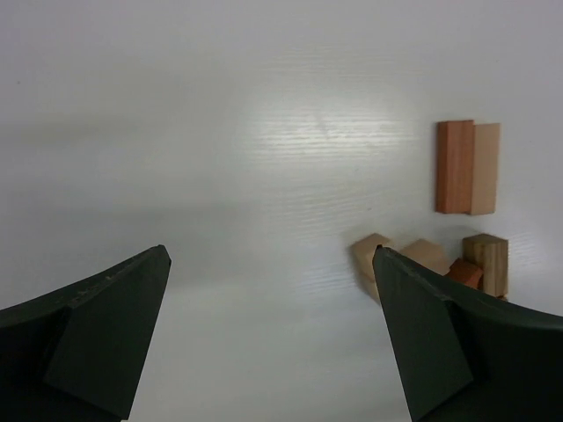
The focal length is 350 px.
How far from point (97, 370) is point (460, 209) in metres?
0.33

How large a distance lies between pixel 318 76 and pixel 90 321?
10.34 inches

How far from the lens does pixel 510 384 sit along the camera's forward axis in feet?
0.20

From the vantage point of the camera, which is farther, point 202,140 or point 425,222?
point 425,222

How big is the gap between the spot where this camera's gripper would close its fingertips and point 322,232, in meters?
0.18

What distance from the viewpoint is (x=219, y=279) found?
308 mm

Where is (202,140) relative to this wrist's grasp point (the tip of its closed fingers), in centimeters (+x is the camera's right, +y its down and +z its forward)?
(-6.0, -7.7, 13.3)

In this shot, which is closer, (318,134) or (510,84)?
(318,134)

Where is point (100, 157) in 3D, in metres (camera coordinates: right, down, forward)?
(-0.143, -0.042, 0.267)

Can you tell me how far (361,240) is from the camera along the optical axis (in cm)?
33.2

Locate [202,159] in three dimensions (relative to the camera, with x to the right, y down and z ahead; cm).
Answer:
(-6.8, -4.3, 28.5)

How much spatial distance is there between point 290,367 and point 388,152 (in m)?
0.23

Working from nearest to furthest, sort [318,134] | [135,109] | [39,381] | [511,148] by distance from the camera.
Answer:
[39,381] → [135,109] → [318,134] → [511,148]

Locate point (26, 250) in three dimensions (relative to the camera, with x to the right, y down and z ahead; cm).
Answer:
(-20.2, 3.0, 26.7)

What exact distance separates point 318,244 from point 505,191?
21.2 centimetres

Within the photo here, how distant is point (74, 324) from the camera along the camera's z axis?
0.08 m

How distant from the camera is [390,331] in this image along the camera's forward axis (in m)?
0.13

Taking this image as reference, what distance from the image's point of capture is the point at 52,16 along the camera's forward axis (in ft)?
0.80

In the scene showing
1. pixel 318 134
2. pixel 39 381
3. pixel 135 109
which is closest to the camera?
pixel 39 381

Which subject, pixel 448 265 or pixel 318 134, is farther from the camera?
pixel 448 265

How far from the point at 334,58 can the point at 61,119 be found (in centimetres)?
22.3

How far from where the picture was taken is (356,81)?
303 millimetres

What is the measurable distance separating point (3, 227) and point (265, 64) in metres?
0.24

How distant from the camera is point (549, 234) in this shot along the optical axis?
1.268 feet

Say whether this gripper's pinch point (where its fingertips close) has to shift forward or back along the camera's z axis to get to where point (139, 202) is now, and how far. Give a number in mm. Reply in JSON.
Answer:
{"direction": "forward", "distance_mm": 130}

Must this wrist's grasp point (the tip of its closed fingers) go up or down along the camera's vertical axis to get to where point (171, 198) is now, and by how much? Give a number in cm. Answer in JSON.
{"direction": "up", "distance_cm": 2.9}

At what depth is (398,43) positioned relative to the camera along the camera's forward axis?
30.5cm
